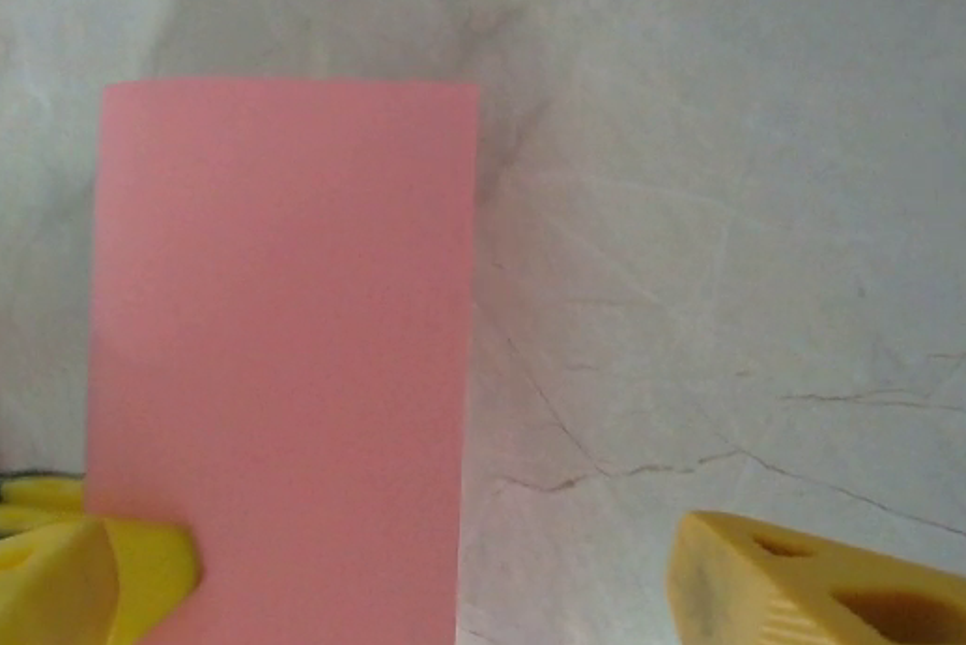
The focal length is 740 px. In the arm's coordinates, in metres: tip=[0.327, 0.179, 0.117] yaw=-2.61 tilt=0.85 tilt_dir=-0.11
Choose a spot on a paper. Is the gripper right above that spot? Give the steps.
Paper: at (281, 391)
Spot straight below the gripper: (689, 432)
Error right in the picture ~ -0.071 m
Error up in the picture ~ 0.011 m
Picture right, in the arm's axes = (cos(yaw), sin(yaw)) = (cos(-2.61), sin(-2.61)) = (-0.862, -0.507)
Picture up, in the arm's axes = (-sin(yaw), cos(yaw)) = (0.507, -0.862)
Move = error right * picture right + error up * picture up = -0.071 * (-0.862, -0.507) + 0.011 * (0.507, -0.862) = (0.067, 0.027) m
New position = tip + move = (0.327, 0.179) + (0.067, 0.027) = (0.394, 0.206) m
Length of the move = sqrt(0.067**2 + 0.027**2) = 0.072 m
Lined up (within 0.02 m)? 0.072 >= 0.02, so no
